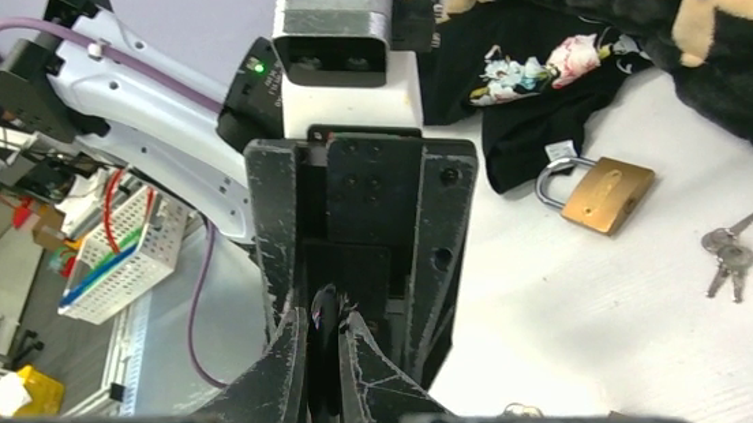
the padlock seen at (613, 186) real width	67 millimeters
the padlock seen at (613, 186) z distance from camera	461 millimeters
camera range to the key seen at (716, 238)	399 millimeters
